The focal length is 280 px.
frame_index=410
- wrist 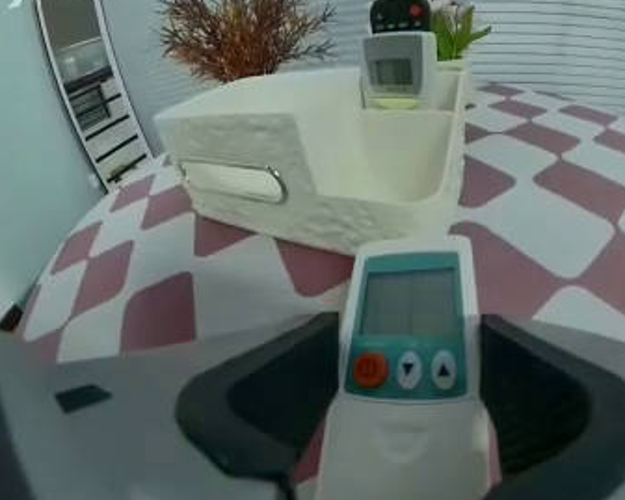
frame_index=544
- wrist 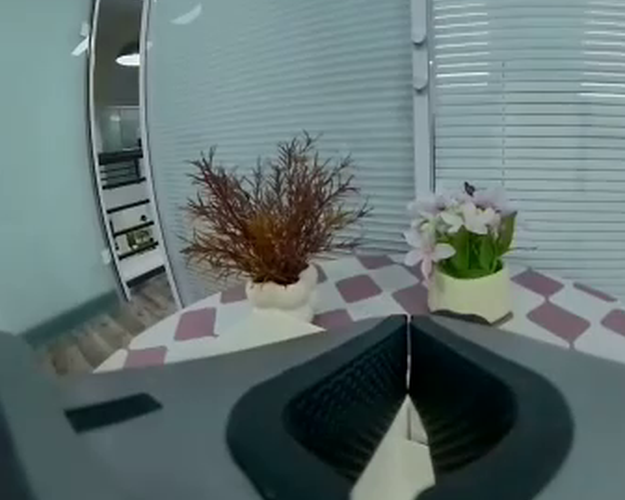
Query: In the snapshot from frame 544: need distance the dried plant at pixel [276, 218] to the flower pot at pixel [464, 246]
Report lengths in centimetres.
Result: 24.4
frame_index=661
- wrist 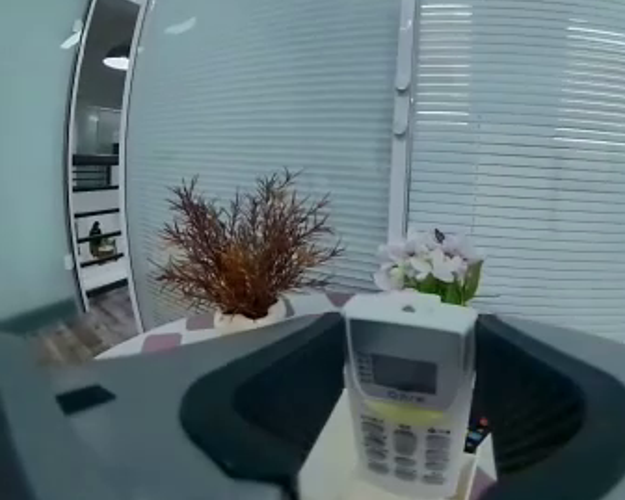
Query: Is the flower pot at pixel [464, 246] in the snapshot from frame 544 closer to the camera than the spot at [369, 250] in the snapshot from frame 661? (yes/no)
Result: Yes.
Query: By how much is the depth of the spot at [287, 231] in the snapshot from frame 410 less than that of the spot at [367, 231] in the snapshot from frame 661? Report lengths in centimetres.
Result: 47.5
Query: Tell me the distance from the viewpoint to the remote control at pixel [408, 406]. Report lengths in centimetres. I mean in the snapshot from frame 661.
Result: 11.9
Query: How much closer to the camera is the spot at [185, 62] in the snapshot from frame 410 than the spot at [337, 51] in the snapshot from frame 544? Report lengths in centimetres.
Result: 26.1
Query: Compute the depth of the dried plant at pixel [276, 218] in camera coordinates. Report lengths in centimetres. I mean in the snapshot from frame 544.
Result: 37.3
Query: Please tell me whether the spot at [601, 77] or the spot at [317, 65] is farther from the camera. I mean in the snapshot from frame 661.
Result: spot at [317, 65]
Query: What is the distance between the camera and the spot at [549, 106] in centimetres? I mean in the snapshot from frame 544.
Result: 36.5
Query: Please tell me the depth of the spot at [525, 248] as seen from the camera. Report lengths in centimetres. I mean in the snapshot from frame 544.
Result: 50.1
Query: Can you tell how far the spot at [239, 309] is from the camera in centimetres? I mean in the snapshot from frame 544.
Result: 51.6
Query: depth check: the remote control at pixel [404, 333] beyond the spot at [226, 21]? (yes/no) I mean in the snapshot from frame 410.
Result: No.
